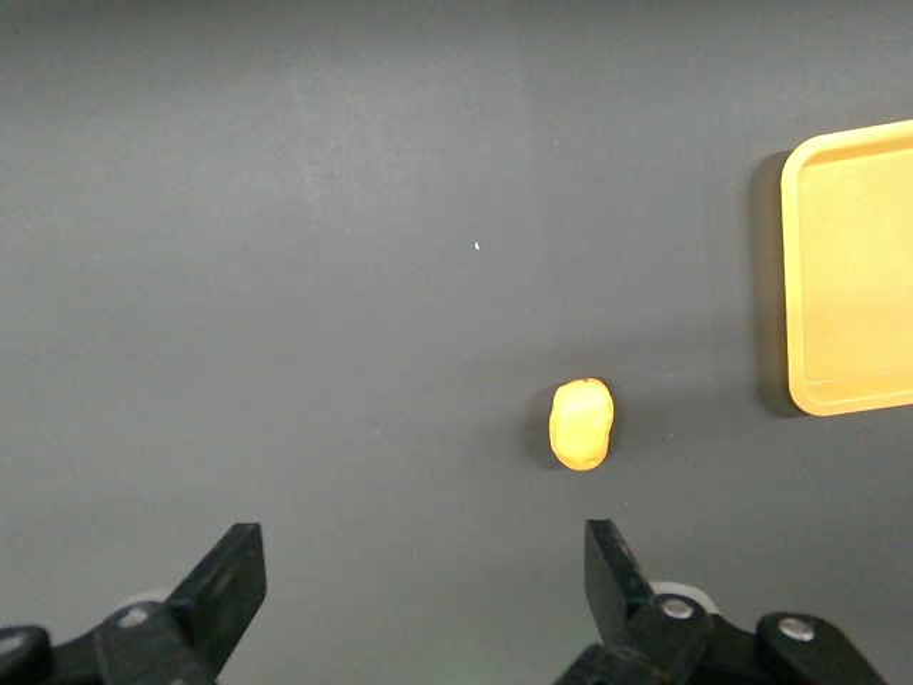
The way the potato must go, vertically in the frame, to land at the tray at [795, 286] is up.
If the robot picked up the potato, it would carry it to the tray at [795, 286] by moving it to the right in the frame.
